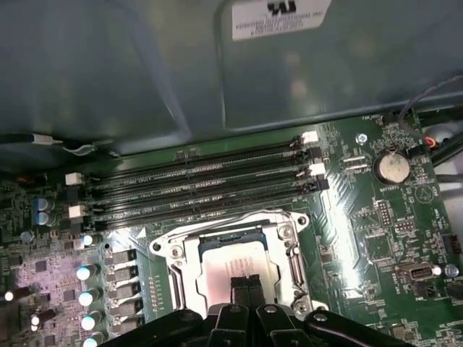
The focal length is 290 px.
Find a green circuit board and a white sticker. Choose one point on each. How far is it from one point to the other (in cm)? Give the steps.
Green circuit board: at (373, 228), depth: about 18.5 cm
White sticker: at (257, 18), depth: about 8.7 cm
Offset in the image plane: about 11.8 cm
Depth offset = 18.5 - 8.7 = 9.8 cm
Total distance = sqrt(offset in the image plane^2 + depth offset^2) = sqrt(11.8^2 + 9.8^2) = 15.3 cm
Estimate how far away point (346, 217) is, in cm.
18.6
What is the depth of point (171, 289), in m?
0.175
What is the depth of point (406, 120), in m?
0.197
